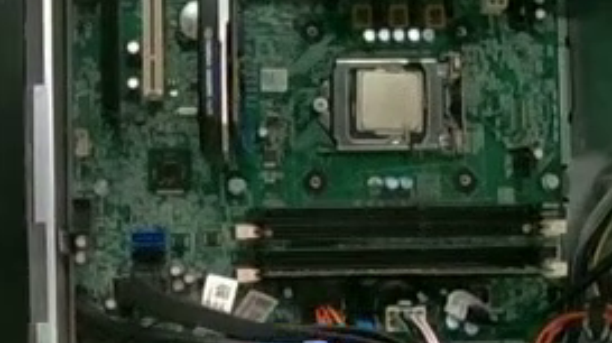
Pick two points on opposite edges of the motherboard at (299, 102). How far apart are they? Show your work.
Physical size ≈ 24.4 cm
Edges: (70, 102), (561, 102)
Apparent size = 561 - 70 = 491 px
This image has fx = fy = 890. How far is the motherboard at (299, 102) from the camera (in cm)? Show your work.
Depth = focal length · physical size / apparent size = 890 · 24.4 / 491 = 44.2 cm
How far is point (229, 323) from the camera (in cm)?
36.2
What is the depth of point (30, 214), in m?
0.279
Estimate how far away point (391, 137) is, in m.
0.435
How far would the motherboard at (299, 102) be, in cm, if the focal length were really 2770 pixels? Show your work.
Depth = focal length · physical size / apparent size = 2770 · 24.4 / 491 = 137.7 cm
